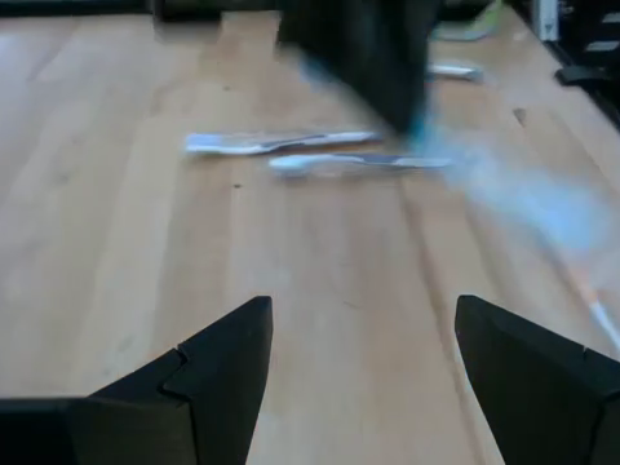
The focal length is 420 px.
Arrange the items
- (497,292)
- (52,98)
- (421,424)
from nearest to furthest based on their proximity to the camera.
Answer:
(421,424) → (497,292) → (52,98)

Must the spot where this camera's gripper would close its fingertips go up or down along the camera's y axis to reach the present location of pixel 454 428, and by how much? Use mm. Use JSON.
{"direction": "down", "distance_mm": 90}

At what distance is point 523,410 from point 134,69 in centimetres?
51.4

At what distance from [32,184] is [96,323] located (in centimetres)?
16.3

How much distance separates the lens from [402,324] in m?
0.272

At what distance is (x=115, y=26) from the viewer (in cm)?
54.1

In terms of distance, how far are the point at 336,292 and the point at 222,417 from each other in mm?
220

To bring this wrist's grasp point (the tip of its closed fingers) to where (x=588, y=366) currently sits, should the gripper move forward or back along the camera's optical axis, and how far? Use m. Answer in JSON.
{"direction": "back", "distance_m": 0.043}

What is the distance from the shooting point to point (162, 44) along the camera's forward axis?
509 millimetres

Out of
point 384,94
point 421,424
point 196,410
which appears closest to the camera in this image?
point 196,410

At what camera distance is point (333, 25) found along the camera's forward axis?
18.2 cm

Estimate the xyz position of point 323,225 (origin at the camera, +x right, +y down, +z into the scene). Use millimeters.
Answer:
(11, -5, 328)

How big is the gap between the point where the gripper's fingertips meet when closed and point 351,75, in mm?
121

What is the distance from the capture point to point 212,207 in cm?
34.2

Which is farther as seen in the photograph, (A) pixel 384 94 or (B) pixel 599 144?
(B) pixel 599 144

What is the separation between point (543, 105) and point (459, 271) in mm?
245

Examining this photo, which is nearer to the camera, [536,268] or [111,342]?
[111,342]

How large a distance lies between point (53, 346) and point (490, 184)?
0.348 meters

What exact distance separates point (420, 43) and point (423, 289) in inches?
6.56

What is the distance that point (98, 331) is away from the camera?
0.274 metres

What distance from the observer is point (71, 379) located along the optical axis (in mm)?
255

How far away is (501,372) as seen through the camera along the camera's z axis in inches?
3.24

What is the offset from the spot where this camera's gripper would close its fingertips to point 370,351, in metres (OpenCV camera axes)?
(0.024, 0.055, 0.152)

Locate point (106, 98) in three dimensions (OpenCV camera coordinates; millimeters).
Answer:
(-211, -139, 440)

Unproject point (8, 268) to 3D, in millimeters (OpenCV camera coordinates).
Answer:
(-218, 26, 307)

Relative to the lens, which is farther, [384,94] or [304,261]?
[304,261]

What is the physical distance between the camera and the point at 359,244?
0.315 m
